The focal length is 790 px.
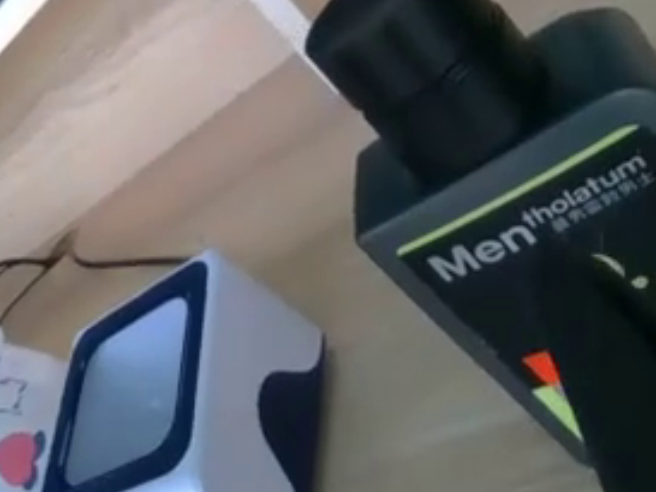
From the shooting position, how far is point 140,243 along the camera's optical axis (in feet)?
1.81

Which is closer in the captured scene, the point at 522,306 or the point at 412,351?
the point at 522,306

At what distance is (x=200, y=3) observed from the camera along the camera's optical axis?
1.779ft

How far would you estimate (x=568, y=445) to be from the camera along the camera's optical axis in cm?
20.8

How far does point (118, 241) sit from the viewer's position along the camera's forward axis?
0.58m

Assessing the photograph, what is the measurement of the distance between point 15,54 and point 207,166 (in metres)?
0.17

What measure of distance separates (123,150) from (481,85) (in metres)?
0.53

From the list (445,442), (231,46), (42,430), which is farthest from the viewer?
(231,46)

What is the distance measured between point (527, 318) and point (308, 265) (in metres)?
0.21

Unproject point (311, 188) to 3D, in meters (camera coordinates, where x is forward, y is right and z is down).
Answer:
(0.431, -0.011, -0.031)

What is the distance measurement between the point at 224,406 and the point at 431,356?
0.08 metres

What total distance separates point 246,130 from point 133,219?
11.9 centimetres

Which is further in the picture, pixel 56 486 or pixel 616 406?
pixel 56 486

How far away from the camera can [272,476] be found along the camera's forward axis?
25.4 cm

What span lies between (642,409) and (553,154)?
6.4 centimetres

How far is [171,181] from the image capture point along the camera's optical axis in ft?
1.93

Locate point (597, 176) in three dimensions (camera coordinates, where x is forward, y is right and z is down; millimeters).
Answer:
(154, 47, -12)

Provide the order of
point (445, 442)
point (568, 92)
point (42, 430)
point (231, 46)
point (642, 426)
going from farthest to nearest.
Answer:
point (231, 46) > point (42, 430) > point (445, 442) > point (568, 92) > point (642, 426)

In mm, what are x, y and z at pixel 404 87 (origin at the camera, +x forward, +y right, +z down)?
(148, 13, -28)

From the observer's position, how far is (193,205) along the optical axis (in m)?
0.53

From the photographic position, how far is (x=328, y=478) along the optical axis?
0.895 ft

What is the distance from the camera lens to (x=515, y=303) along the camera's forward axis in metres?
0.17

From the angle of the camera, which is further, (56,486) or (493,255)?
(56,486)
